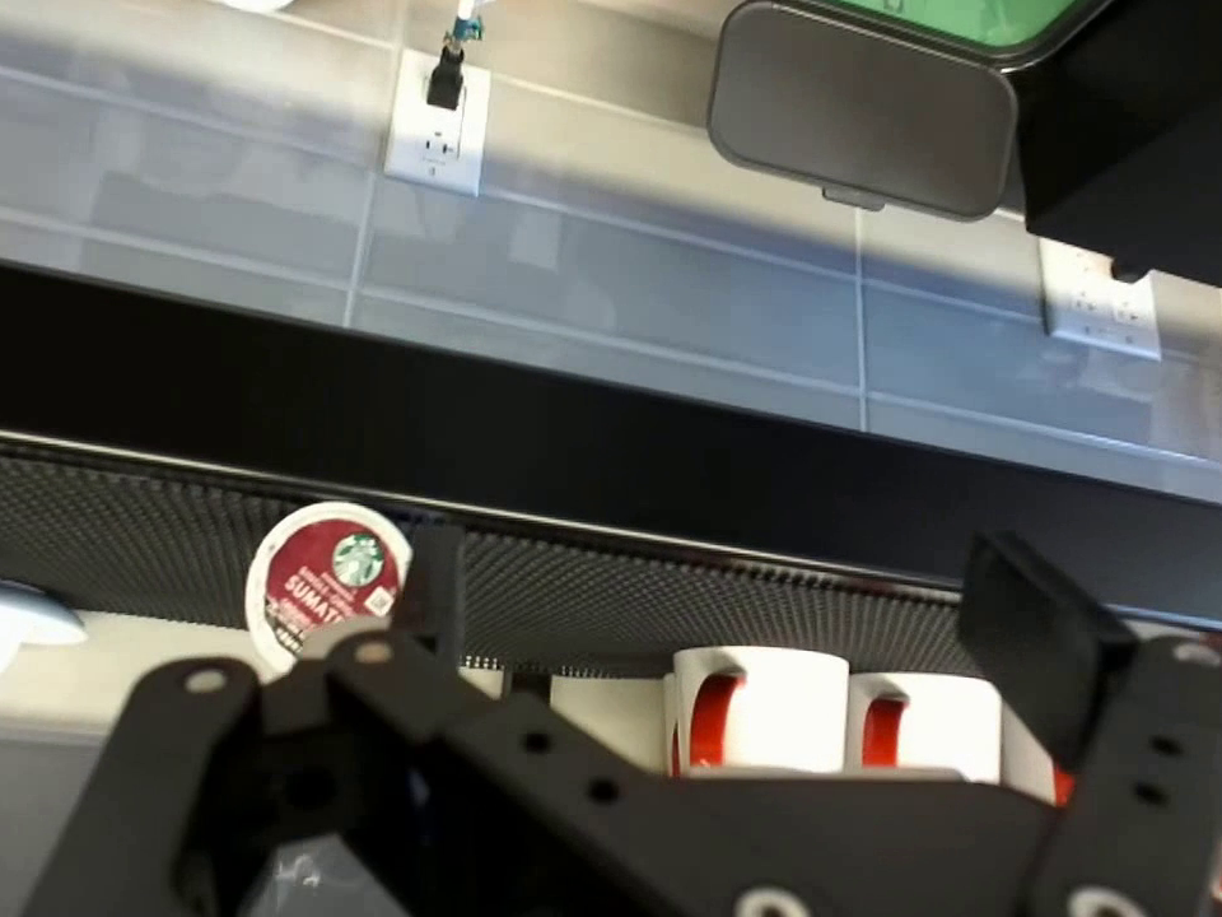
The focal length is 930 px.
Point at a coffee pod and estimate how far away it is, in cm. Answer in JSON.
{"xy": [320, 573], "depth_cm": 25.6}
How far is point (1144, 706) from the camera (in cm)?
9.9
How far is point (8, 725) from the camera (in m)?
0.507
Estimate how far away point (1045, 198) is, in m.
0.658
